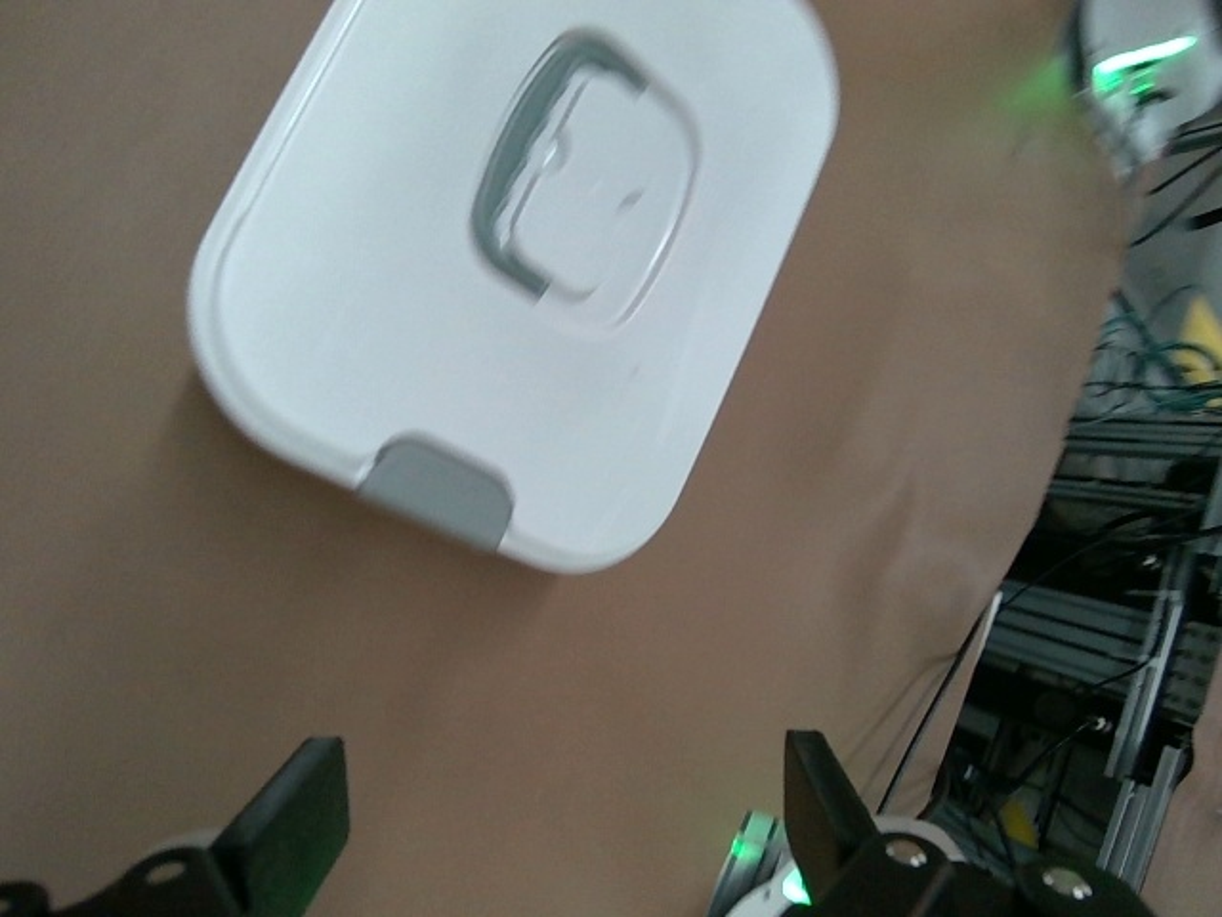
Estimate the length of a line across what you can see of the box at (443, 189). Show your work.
Actual span ≈ 23.5 cm
Edges: (270, 115), (754, 323)
Span in pixels = √((754 - 270)² + (323 - 115)²) = 527 px
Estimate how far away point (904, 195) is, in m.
0.673
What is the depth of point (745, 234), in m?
0.377
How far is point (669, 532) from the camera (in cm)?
56.9
